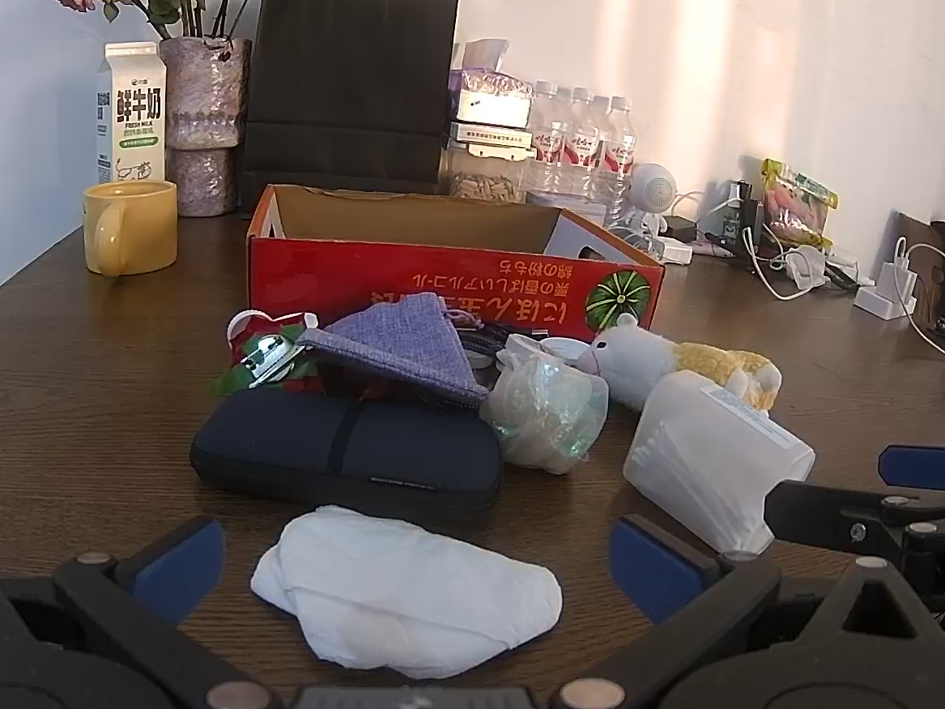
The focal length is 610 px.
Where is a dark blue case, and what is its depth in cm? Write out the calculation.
Pixel: (345, 452)
Endpoints: (196, 431), (502, 474)
Size in pixels = √((502 − 196)² + (474 − 431)²) = 309 px
Physical size ≈ 14.2 cm
Distance = focal length × physical size / size in pixels = 610 × 14.2 / 309 = 28.0 cm
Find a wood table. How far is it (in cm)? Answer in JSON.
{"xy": [17, 399], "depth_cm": 31.3}
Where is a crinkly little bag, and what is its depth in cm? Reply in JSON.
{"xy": [543, 420], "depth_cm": 28.3}
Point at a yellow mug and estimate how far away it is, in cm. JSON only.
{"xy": [130, 229], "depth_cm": 50.3}
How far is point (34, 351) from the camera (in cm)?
37.0
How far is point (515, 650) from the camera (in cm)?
20.6
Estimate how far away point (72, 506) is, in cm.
24.3
